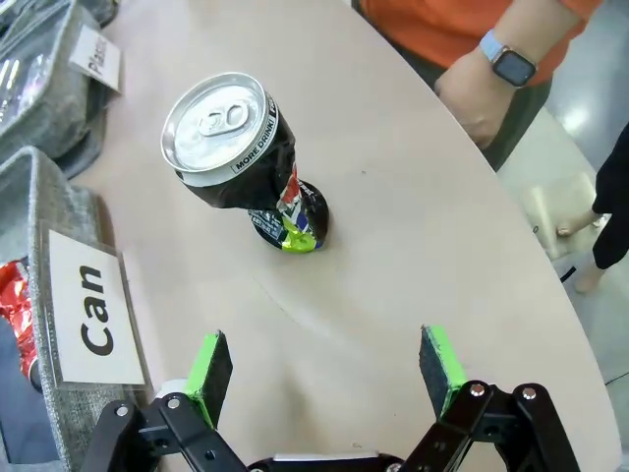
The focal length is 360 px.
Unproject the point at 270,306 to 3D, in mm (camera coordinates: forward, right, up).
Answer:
(240, -30, -43)

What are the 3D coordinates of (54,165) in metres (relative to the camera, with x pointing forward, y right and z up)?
(0.233, -0.215, 0.064)

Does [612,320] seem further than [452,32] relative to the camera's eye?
Yes

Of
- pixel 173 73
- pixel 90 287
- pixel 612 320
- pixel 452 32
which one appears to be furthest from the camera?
pixel 612 320

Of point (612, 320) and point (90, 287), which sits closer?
point (90, 287)

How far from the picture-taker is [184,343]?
0.24 m

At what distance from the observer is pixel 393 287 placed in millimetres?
233

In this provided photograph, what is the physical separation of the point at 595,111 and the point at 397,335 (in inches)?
70.67

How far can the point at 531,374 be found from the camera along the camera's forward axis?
0.20 meters

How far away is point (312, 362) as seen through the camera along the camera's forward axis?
222 millimetres

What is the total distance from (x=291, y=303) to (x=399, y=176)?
0.410 ft

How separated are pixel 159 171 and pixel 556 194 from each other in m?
1.44

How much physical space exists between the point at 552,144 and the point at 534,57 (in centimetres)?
132.1

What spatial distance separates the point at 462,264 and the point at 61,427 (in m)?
0.27

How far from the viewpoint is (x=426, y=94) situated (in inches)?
11.55

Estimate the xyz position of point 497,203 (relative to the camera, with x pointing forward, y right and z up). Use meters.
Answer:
(0.245, 0.139, 0.031)

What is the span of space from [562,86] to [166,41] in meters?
1.77

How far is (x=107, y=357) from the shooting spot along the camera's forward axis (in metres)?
0.20

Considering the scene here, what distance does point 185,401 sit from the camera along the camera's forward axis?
9.3 centimetres

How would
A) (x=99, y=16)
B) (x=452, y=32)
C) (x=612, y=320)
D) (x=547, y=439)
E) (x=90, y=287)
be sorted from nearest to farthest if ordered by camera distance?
1. (x=547, y=439)
2. (x=90, y=287)
3. (x=452, y=32)
4. (x=99, y=16)
5. (x=612, y=320)

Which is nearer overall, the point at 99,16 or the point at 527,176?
the point at 99,16

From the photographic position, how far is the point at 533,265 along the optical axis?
0.22 m

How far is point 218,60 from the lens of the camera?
0.35m
